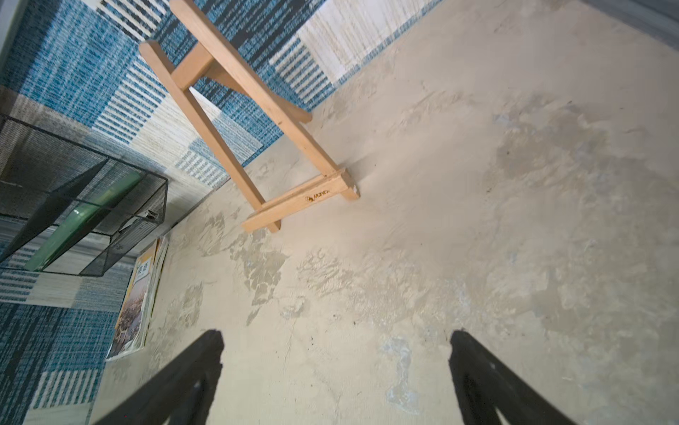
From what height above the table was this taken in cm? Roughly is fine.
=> 26 centimetres
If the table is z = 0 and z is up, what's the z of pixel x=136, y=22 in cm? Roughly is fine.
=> 27 centimetres
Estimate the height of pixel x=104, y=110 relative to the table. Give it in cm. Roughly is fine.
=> 24 centimetres
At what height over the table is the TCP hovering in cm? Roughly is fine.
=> 17 centimetres
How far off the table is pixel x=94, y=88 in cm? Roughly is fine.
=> 27 centimetres
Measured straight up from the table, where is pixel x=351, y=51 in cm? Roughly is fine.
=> 2 centimetres
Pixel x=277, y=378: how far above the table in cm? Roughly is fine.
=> 0 centimetres
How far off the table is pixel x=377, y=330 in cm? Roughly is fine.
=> 0 centimetres
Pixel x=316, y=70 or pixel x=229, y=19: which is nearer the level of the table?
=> pixel x=316, y=70
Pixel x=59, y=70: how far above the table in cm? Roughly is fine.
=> 31 centimetres
